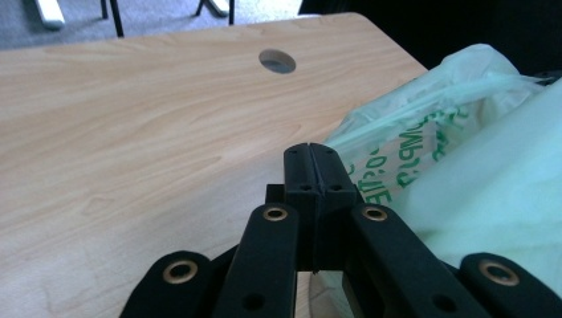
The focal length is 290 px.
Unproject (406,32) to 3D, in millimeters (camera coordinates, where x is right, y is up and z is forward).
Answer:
(564, 573, 1288)

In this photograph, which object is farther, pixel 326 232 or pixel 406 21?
pixel 406 21

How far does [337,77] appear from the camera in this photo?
38.7cm

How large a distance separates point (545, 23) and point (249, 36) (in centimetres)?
106.2

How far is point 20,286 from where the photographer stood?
0.172 metres

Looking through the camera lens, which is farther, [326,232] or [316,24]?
[316,24]

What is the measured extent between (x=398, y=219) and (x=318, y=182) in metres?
0.025

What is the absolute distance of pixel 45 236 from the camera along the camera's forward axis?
0.189 meters

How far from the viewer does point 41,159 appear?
0.218m

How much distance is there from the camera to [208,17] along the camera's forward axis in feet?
4.720

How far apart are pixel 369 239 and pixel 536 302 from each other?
29 mm

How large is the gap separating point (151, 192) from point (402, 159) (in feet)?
0.602

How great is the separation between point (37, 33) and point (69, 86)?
3.884 feet

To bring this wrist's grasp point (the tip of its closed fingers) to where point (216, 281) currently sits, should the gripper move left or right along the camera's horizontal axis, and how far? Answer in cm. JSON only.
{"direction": "left", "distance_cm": 2.3}

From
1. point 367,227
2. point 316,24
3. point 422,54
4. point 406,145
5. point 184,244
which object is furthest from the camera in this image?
point 422,54

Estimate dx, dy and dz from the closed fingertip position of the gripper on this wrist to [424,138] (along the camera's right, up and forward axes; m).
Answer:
(0.067, 0.019, 0.039)

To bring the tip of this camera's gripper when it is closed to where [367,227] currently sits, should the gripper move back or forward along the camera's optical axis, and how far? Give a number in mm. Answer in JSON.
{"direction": "back", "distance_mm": 45}

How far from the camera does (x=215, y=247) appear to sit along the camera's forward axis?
0.706 ft

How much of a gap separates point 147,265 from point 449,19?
135.3 centimetres

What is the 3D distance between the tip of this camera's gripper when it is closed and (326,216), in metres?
0.033

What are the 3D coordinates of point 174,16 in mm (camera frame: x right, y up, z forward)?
(-512, 687, 1373)

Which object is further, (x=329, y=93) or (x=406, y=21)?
(x=406, y=21)

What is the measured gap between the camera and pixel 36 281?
17.5 centimetres

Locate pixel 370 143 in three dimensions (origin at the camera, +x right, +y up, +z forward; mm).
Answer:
(47, 8, 152)

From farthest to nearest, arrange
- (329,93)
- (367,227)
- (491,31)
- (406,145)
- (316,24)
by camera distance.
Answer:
(491,31) > (316,24) > (329,93) > (406,145) > (367,227)

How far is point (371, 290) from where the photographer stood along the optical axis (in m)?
0.069

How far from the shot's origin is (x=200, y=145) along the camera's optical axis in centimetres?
26.5
